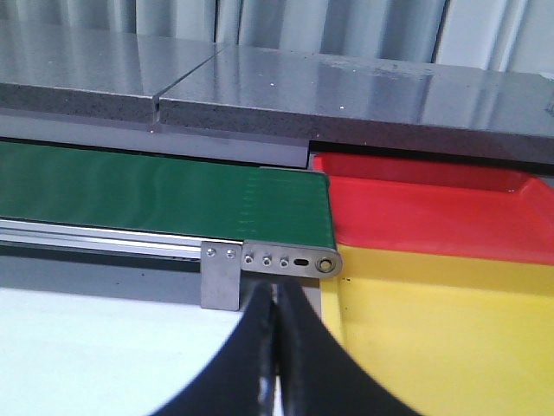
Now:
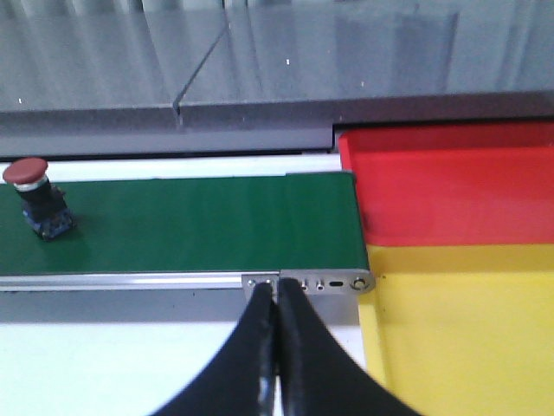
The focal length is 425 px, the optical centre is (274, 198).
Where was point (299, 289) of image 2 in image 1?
on the gripper
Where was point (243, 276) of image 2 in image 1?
[203, 244]
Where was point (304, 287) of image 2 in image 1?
[268, 261]
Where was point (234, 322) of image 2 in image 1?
[184, 305]
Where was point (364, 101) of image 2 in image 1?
[343, 121]
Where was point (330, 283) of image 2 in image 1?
[295, 261]
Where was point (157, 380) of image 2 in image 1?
[86, 351]
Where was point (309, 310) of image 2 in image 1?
on the gripper
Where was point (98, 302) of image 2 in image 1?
[34, 270]
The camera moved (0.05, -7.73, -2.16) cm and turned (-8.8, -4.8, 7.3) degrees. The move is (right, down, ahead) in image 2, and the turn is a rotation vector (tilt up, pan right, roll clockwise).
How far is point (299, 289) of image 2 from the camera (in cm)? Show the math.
Match in image 1: it moves with the camera, so can't triangulate
Depth ≈ 10.5 cm
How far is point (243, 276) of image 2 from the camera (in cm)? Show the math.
Match in image 1: (203, 244)
Lens distortion: small
Corrected for the turn = (203, 244) rotated by (8.8, 4.8, -7.3) degrees = (242, 185)
Disparity in y = 185 - 276 = -91 px
Pixels from centre = 185 - 198 = -13 px
Depth = (focal length × move down - pixels from centre × move ahead) / disparity = (425 × (-7.73) - (-13) × (-2.16)) / (-91) = (-3285.25 - 28.08) / (-91) = -3313.33 / (-91) = 36.4 cm
